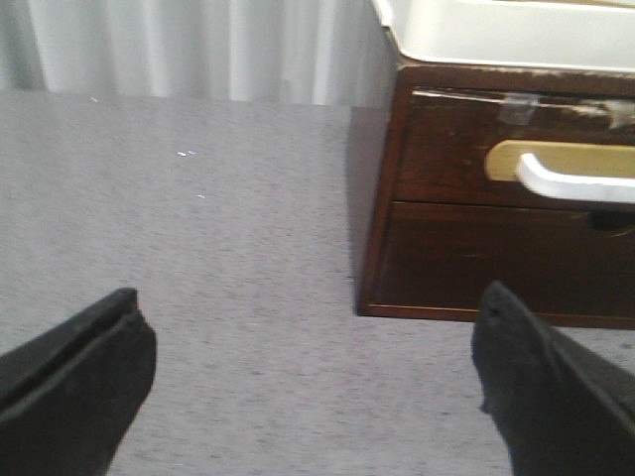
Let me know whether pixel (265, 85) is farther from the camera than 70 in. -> No
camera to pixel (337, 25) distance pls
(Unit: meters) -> It's about 0.686 m away.
